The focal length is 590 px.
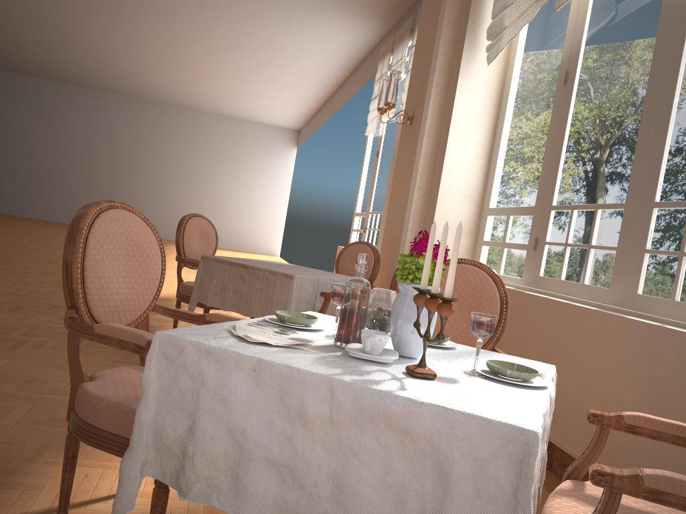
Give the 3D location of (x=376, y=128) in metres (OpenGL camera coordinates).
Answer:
(0.44, 1.79, -7.80)

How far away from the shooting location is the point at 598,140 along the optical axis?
3.11 meters

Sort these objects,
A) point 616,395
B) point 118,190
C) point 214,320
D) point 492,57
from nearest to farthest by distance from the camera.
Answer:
point 214,320, point 616,395, point 492,57, point 118,190

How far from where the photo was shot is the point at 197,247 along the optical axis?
4.39 metres

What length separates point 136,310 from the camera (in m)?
1.85

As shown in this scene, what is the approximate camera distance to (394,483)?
104 centimetres

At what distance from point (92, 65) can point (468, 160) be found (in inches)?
497

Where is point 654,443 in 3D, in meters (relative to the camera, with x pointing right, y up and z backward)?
(1.16, -0.67, -2.22)

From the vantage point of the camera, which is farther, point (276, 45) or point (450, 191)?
point (276, 45)

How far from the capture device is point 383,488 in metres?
1.05

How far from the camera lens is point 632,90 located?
2911mm

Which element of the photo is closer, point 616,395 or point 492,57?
point 616,395

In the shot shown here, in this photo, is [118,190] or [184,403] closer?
[184,403]

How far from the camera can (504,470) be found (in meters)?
0.97

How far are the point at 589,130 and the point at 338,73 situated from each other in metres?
8.76

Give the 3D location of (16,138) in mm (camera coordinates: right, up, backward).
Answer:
(-9325, 3602, -16962)

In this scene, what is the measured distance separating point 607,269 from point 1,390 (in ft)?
9.47

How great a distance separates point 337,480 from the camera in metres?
1.07

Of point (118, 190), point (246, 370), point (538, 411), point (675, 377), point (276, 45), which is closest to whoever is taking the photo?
point (538, 411)

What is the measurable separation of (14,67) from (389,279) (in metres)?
15.6

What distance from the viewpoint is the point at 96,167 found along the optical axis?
17.4 metres

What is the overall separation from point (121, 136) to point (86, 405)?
17526mm

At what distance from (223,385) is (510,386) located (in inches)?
23.8
